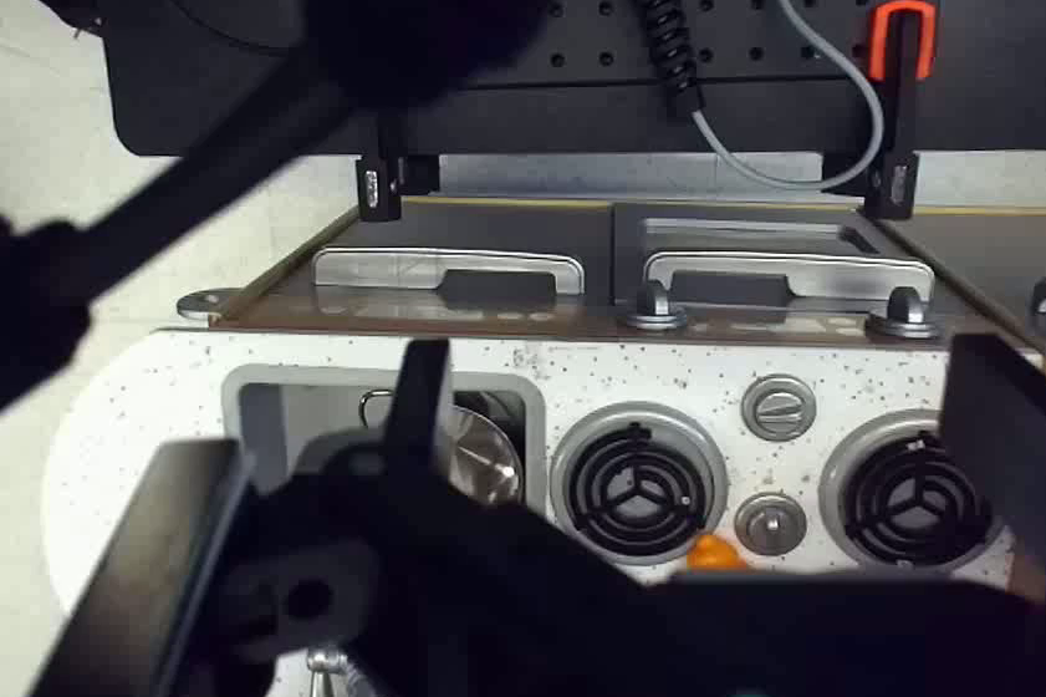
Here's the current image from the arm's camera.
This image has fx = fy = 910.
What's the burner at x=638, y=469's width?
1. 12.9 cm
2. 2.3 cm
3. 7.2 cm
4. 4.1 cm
1. 12.9 cm

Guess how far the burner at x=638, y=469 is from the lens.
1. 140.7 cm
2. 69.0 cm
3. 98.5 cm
2. 69.0 cm

